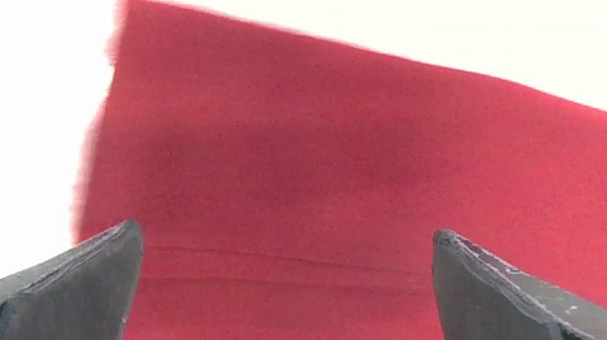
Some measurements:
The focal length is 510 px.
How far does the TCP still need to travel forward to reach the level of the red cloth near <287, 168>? 5.1 centimeters.
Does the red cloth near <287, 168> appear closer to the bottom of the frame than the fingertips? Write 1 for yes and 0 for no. 0.
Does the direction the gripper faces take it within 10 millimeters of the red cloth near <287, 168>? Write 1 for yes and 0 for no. 0
